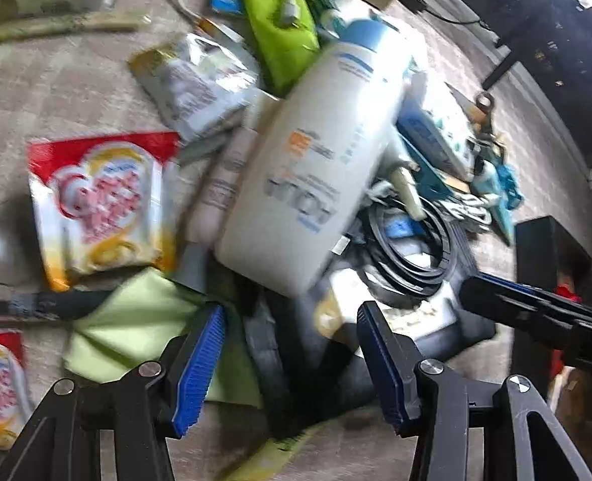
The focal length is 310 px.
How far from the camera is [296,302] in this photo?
0.405ft

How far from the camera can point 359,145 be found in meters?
0.12

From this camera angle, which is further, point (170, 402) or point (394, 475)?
point (394, 475)

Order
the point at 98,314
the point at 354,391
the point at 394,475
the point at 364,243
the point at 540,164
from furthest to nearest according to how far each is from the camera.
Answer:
the point at 540,164
the point at 394,475
the point at 364,243
the point at 354,391
the point at 98,314

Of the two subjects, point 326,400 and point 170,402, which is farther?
point 326,400

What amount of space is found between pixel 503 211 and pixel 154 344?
279 mm

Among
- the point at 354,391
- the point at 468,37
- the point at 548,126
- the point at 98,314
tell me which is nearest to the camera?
the point at 98,314

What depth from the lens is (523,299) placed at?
12.1cm

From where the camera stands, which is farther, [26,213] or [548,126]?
[548,126]

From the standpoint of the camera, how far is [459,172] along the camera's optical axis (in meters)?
0.20

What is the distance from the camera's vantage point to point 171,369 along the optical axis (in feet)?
0.25

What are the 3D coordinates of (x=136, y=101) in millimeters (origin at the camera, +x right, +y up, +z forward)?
(-77, 66, 123)

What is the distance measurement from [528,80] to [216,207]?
0.62m

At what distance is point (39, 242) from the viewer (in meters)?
0.09

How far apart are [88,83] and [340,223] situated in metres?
0.14

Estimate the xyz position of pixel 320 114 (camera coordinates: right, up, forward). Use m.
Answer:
(0.010, 0.050, 0.115)

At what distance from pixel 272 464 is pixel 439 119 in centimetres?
21.5

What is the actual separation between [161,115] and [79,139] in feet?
0.15

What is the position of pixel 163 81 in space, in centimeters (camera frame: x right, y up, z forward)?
(-6.4, 7.6, 12.4)

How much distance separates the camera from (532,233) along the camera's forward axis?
0.25 metres

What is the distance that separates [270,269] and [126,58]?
13.1 centimetres

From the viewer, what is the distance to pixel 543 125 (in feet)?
1.41

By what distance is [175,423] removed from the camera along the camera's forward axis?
6.2 centimetres
